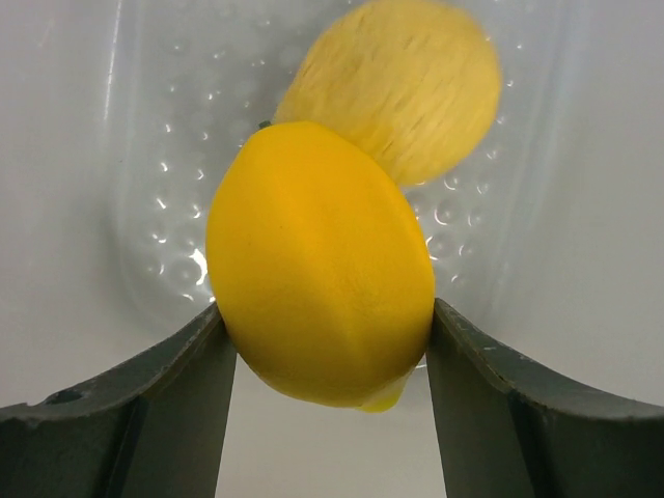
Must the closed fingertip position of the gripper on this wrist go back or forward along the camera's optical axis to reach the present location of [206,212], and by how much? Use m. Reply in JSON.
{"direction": "forward", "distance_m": 0.065}

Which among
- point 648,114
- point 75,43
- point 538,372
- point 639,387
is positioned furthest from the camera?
point 639,387

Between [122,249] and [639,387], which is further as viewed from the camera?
[639,387]

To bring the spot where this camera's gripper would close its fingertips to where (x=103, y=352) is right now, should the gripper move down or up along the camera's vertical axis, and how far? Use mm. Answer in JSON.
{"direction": "down", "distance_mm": 33}

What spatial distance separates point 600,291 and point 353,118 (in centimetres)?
19.0

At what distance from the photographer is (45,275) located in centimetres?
21.7

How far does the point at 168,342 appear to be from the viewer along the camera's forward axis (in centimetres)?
10.2

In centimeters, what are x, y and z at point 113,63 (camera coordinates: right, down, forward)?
(-9.4, -7.9, 19.3)

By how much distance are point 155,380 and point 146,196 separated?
0.15 meters

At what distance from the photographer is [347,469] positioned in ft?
0.85

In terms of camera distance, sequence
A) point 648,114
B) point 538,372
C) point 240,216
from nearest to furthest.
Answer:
1. point 538,372
2. point 240,216
3. point 648,114

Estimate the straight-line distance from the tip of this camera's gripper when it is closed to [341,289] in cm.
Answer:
4.0

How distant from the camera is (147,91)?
20.1 cm

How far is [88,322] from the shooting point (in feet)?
0.74

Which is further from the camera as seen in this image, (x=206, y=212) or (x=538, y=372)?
(x=206, y=212)

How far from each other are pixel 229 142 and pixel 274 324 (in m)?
0.12

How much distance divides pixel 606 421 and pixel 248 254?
87 mm

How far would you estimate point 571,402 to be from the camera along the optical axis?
2.60 inches

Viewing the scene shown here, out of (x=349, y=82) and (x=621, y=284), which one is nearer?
(x=349, y=82)

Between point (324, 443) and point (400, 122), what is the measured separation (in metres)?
0.19

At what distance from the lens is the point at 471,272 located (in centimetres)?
24.1

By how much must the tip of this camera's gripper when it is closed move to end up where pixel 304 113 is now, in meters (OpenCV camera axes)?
(-0.010, -0.067, 0.010)

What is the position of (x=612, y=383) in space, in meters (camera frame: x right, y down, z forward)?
(0.170, 0.081, 0.267)

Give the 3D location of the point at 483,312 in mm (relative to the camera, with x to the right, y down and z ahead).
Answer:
(84, 35, 248)

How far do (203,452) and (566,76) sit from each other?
0.23 m

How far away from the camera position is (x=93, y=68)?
0.636 feet

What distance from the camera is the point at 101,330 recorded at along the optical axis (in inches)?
8.89
